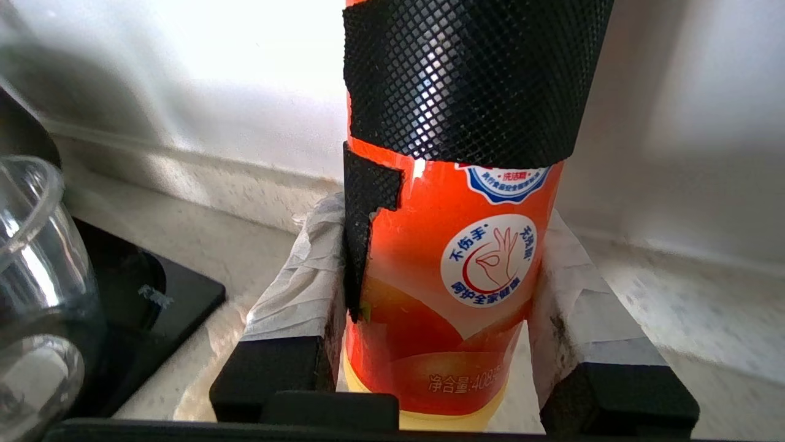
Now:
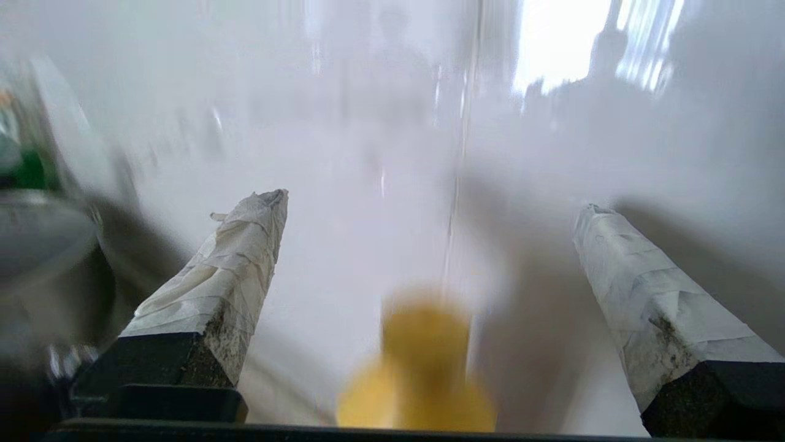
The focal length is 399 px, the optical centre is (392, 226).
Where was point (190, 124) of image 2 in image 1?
out of view
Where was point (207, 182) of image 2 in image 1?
out of view
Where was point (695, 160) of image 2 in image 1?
out of view
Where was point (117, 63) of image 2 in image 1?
out of view
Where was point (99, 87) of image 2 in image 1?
out of view
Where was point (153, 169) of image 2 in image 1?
out of view
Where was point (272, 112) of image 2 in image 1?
out of view
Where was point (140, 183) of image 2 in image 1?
out of view
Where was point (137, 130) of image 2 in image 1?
out of view
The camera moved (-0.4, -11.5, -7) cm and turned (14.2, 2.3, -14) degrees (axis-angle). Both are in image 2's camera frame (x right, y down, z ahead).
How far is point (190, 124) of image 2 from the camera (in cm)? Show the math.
Match in image 1: out of view, so can't triangulate
Estimated depth ≈ 30.7 cm
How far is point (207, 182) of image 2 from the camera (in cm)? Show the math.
Match in image 1: out of view, so can't triangulate
Estimated depth ≈ 31.8 cm
